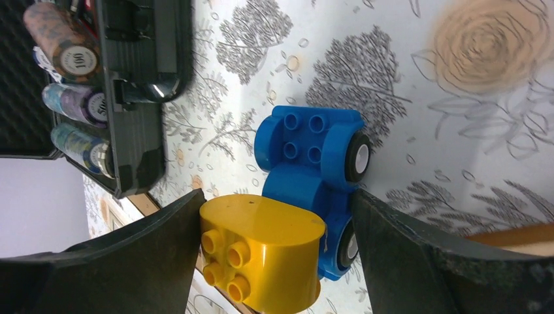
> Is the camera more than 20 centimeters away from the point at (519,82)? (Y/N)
N
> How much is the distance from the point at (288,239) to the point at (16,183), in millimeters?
638 millimeters
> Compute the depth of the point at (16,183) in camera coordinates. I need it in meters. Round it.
0.51 meters
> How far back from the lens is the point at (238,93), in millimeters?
212 millimeters
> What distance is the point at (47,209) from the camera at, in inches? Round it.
22 inches
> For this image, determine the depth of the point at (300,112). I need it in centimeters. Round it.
15 centimeters
